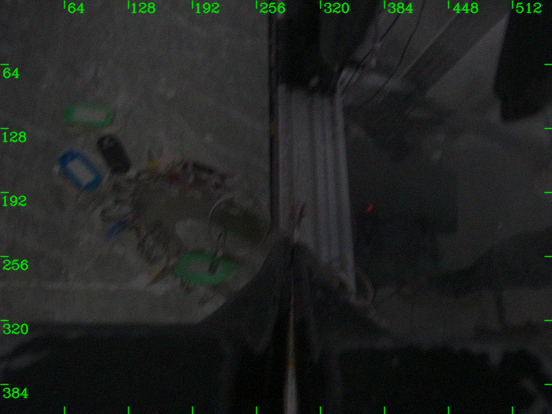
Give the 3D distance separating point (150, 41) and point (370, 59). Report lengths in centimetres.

31 centimeters

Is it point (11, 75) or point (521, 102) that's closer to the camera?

Point (521, 102)

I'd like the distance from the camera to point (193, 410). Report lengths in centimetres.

3 centimeters

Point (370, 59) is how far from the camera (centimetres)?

60 centimeters

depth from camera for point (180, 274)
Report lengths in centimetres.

43 centimeters

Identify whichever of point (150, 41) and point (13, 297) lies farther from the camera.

Point (150, 41)

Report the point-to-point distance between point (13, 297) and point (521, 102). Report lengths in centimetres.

42 centimeters

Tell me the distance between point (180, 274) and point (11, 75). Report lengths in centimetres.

28 centimeters

